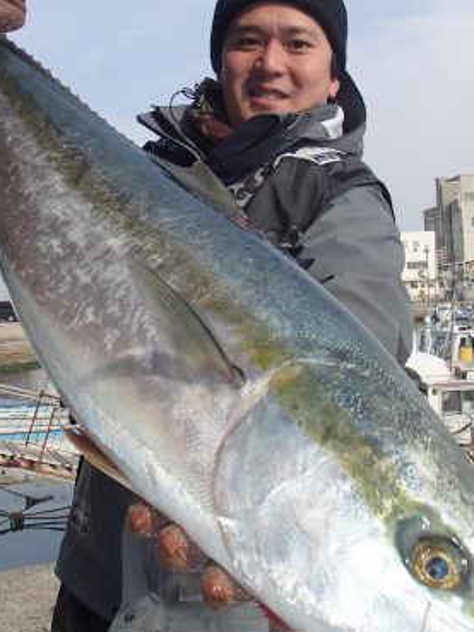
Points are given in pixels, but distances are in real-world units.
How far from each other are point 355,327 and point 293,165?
0.70 metres

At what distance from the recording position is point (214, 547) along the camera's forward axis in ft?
4.88

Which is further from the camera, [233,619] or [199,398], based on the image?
[233,619]

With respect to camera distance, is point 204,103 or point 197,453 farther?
point 204,103

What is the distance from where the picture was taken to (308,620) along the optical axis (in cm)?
138

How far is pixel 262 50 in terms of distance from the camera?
254cm

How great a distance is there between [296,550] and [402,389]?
39cm

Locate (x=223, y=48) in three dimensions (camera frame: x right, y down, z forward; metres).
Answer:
(-0.05, -0.91, 2.72)

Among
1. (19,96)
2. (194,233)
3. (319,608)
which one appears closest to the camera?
(319,608)

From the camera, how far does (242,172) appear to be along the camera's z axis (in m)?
2.28

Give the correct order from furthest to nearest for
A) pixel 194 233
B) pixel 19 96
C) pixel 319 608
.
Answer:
pixel 19 96, pixel 194 233, pixel 319 608

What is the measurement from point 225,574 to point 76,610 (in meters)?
0.88

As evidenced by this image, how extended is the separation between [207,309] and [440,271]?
66.5 meters

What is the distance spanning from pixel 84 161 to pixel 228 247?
0.55 meters

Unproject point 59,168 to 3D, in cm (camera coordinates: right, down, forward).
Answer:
(-46, -38, 211)

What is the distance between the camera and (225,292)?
1.69m

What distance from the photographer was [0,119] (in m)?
2.32

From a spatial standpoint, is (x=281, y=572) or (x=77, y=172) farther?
(x=77, y=172)

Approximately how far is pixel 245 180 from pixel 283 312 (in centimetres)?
75

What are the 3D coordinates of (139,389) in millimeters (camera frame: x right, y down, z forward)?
(-191, 142, 1624)

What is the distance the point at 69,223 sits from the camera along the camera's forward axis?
1967 mm

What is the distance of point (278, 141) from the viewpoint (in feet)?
7.28

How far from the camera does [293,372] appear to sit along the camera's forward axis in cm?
156
